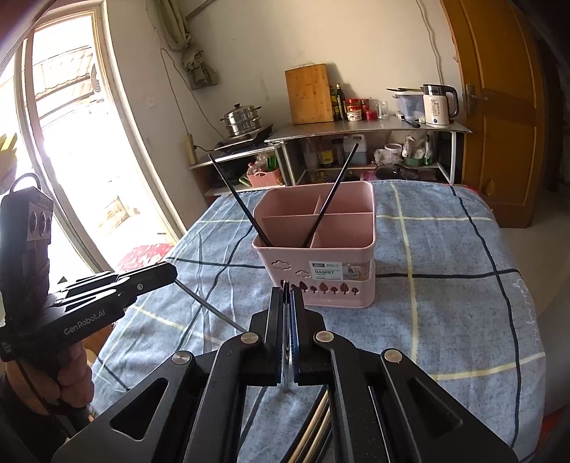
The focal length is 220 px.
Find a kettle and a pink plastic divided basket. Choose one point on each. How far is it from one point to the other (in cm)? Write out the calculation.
Kettle: at (436, 105), depth ≈ 74.8 cm
Pink plastic divided basket: at (333, 270), depth ≈ 25.2 cm
Offset in the image plane ≈ 101.3 cm
Depth offset = 74.8 - 25.2 = 49.6 cm
Total distance = sqrt(offset in the image plane^2 + depth offset^2) = sqrt(101.3^2 + 49.6^2) = 112.8 cm
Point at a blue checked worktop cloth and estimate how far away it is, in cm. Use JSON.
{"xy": [454, 304], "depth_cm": 22.3}
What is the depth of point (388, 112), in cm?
117.6
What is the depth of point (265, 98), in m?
1.44
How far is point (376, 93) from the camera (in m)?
1.17
